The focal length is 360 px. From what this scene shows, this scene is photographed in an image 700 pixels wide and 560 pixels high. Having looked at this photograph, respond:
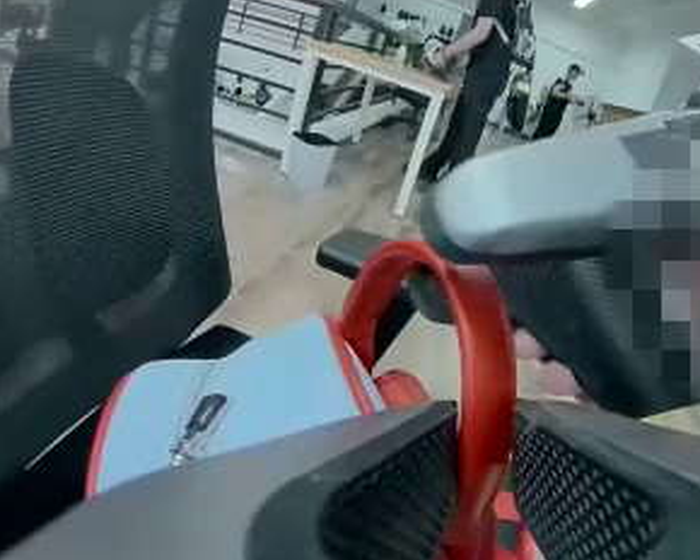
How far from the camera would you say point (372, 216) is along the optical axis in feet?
6.489

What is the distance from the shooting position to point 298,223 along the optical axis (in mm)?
1745

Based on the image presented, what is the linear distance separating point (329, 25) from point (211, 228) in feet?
6.777

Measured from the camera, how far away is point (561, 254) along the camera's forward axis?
8.9 cm

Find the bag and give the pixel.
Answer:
(245, 413)

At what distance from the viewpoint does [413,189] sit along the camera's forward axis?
2.396 metres

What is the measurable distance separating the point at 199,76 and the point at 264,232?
1.276 meters

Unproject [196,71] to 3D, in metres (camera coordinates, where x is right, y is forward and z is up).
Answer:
(-0.170, 0.353, 0.203)

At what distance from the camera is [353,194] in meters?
2.132

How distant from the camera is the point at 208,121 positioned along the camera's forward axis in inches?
15.31

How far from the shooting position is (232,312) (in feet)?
4.015

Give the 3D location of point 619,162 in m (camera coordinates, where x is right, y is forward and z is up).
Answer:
(0.076, 0.081, 0.033)

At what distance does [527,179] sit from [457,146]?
2.382m

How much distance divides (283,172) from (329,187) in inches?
10.63

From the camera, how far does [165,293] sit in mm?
428

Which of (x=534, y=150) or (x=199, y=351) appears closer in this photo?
(x=534, y=150)
